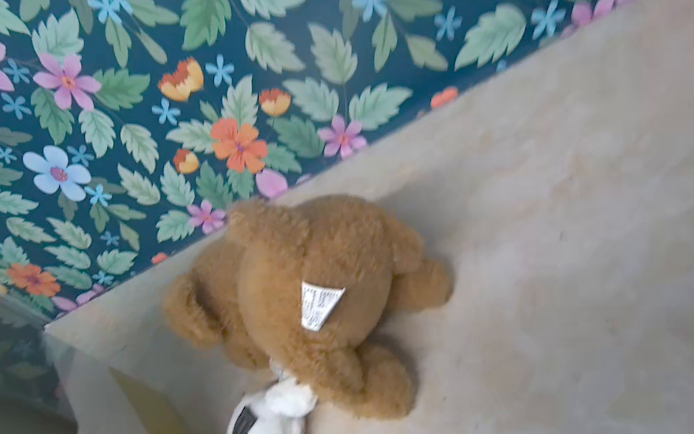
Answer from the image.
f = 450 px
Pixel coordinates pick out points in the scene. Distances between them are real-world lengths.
- How long would a straight line from pixel 551,126 to pixel 669,260 be? No need to be exact. Reply in plain English.
- A straight line from pixel 551,126 to pixel 669,260 would be 0.16m long.
- between pixel 149,81 and pixel 590,423 which is further from camera
Reply in plain English.
- Between pixel 149,81 and pixel 590,423, the greater distance from the camera belongs to pixel 149,81.
- which is nearer, pixel 551,126 or pixel 669,260
Reply in plain English.
- Of pixel 551,126 and pixel 669,260, the shallower in depth is pixel 669,260.
- How far into the scene is pixel 42,159, counting from the camera? No need to be exact. Reply in plain English.
- Along the camera's viewing axis, pixel 42,159 is 0.62m out.
- how far pixel 149,81 from pixel 42,159
No need to be exact. Reply in plain English.
- Measured point to point, pixel 149,81 and pixel 42,159 are 0.22m apart.
- Please determine how far apart pixel 590,423 and pixel 153,68 are. No need to be exact. Reply in plain English.
- A string stretched from pixel 590,423 to pixel 153,68 would measure 0.54m.
- Estimate depth: pixel 492,51. No need to be exact. Reply in plain English.
- The z-distance from the camera to pixel 492,51 is 0.51m.
- Is pixel 153,68 more distant from the camera than 0.4m? Reply YES or NO.
- YES
